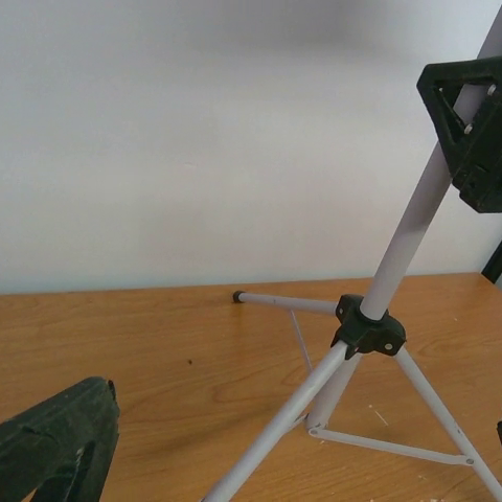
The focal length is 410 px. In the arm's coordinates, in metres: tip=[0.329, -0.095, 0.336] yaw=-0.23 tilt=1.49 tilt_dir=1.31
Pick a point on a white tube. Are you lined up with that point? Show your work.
White tube: pixel (280, 424)
Going straight down, the gripper lands: below the picture
Error right in the picture ~ 0.030 m
Error up in the picture ~ 0.125 m
Picture right, in the arm's axes = (cos(yaw), sin(yaw)) = (cos(-0.23), sin(-0.23)) = (0.974, -0.228)
Picture up, in the arm's axes = (-sin(yaw), cos(yaw)) = (0.228, 0.974)
Move = error right * picture right + error up * picture up = 0.030 * (0.974, -0.228) + 0.125 * (0.228, 0.974) = (0.058, 0.115) m
Goal = tip + move = (0.329, -0.095) + (0.058, 0.115) = (0.387, 0.020) m
Length of the move = sqrt(0.058**2 + 0.115**2) = 0.129 m
Lined up (within 0.02 m)? 0.129 >= 0.02, so no
